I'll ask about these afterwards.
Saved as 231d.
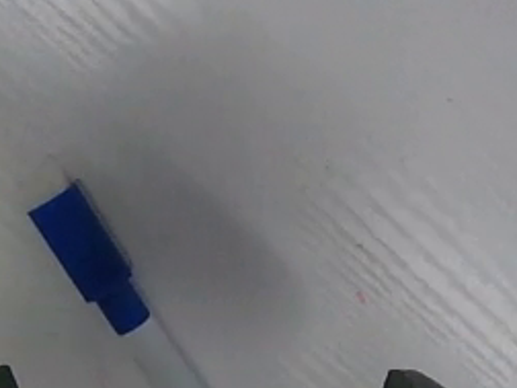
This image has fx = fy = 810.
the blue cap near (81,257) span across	0.012 metres
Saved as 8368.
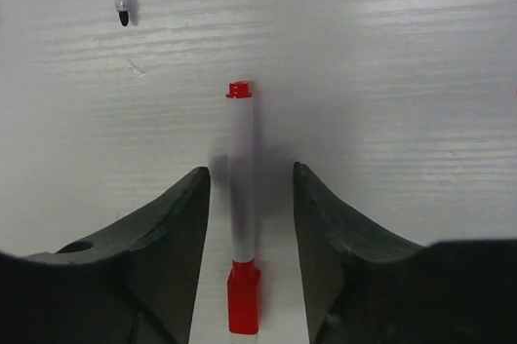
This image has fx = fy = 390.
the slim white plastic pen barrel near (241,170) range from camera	0.150 metres
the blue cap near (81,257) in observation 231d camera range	0.170 metres
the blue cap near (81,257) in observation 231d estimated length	0.034 metres
